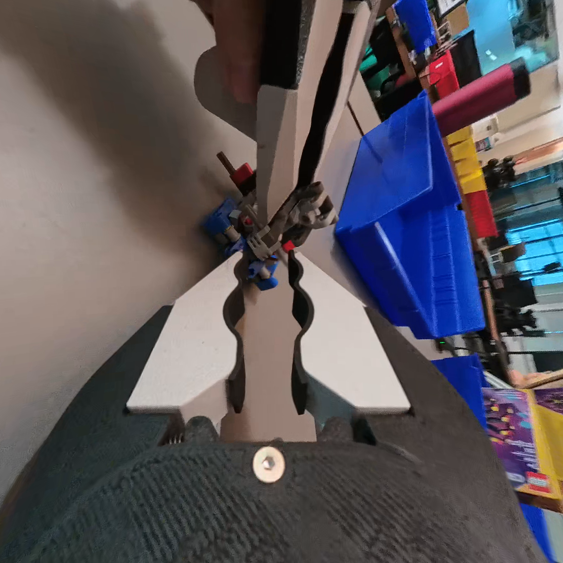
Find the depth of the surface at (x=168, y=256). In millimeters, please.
145 millimeters
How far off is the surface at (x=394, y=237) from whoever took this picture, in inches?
19.3 inches
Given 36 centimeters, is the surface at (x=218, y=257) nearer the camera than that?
yes
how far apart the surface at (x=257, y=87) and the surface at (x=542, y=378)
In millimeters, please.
964 millimeters
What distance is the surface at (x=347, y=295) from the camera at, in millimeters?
100 millimeters
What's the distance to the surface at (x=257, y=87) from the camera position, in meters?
0.106 meters
